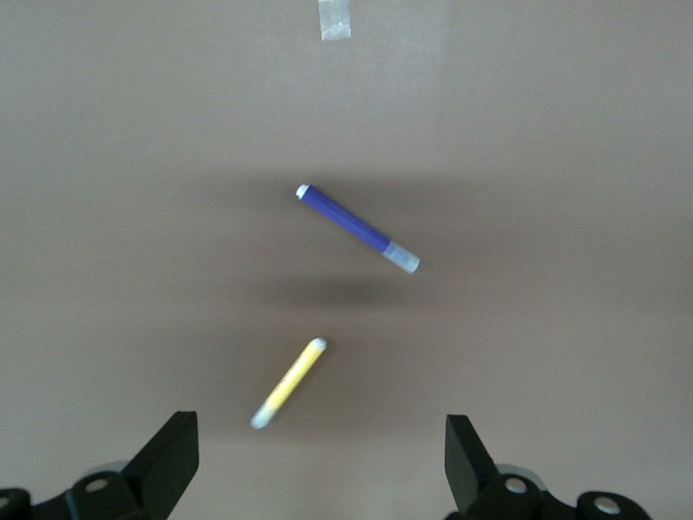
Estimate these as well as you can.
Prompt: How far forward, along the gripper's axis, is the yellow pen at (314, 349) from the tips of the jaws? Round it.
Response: 0.27 m.

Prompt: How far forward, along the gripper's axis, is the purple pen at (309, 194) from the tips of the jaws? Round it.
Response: 0.23 m.

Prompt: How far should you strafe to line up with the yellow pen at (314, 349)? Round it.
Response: Left: 0.03 m.

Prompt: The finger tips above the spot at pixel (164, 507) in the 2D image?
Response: Yes.

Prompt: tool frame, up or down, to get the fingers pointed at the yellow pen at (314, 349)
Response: Down.

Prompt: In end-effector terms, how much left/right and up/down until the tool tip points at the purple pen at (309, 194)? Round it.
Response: Left: 0.03 m; up: 0.11 m.

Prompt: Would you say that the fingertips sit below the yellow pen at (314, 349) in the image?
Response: Yes.

